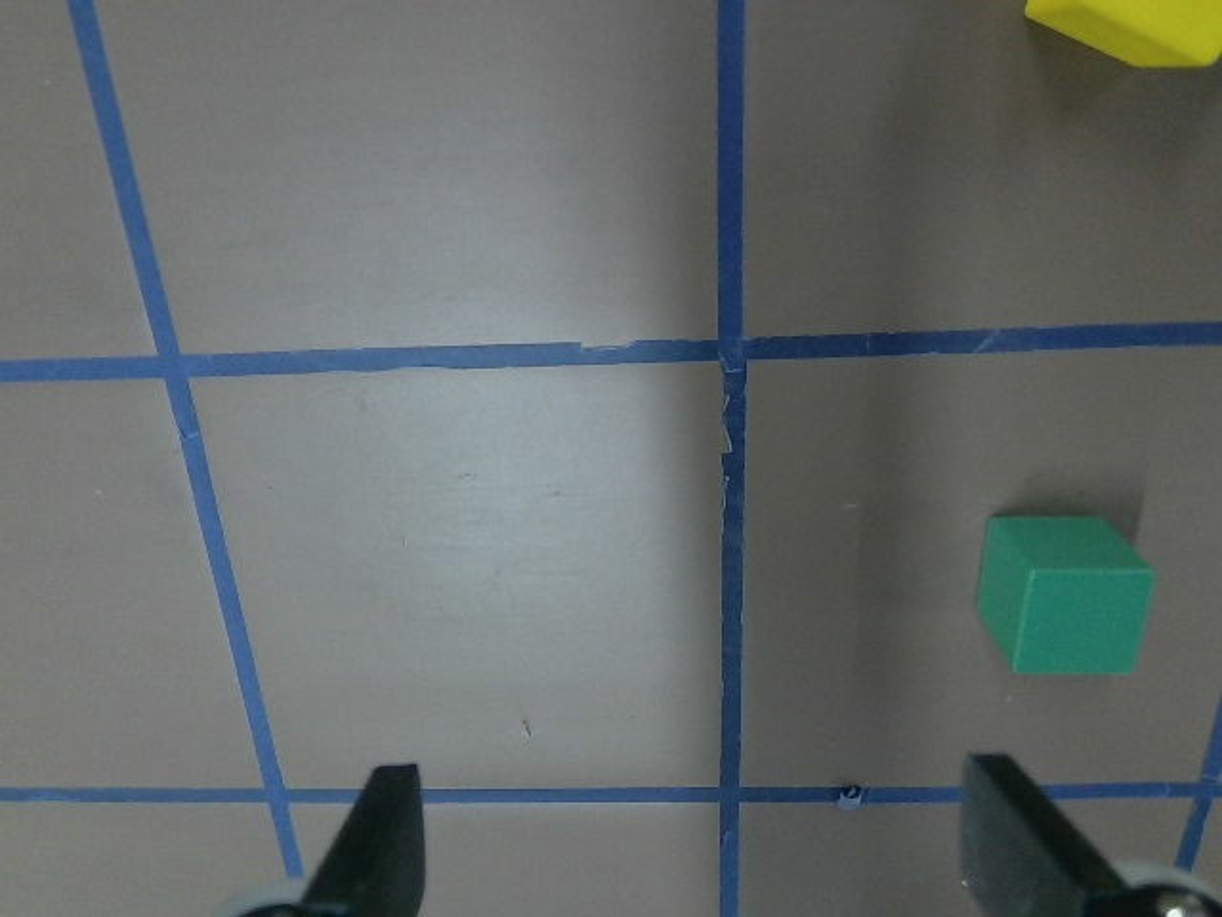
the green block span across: 68 mm.
